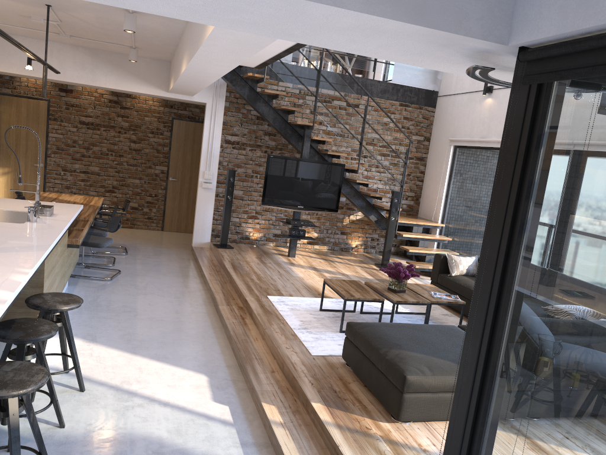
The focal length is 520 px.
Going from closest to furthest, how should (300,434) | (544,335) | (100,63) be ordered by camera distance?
(544,335) → (300,434) → (100,63)

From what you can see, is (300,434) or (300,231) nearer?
(300,434)

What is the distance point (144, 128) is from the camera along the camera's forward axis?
9518 millimetres

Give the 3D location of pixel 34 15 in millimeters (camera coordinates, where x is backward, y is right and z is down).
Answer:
(-5605, -2867, -2346)

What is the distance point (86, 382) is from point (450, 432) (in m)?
2.70

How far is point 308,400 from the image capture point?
11.5ft

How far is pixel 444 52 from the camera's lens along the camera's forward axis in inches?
78.9

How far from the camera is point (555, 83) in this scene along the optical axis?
1.79m

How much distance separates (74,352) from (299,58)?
5.25m

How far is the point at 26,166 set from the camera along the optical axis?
9079 millimetres

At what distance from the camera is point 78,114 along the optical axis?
917 centimetres

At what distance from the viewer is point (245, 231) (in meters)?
8.62

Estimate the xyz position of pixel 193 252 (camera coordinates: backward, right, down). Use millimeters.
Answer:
(-8247, -1725, 259)

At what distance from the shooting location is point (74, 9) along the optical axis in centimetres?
502

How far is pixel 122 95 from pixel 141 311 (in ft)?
17.6

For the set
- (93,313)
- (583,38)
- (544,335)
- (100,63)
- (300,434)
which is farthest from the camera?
(100,63)

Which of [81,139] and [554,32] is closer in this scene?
[554,32]

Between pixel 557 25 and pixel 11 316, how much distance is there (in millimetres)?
3695

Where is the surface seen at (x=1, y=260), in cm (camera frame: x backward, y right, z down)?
(-326, -187, 16)

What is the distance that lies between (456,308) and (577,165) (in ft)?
15.3

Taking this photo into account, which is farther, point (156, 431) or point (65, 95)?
point (65, 95)

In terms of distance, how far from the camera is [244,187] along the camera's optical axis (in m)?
8.47

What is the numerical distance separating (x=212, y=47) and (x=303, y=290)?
3.36m
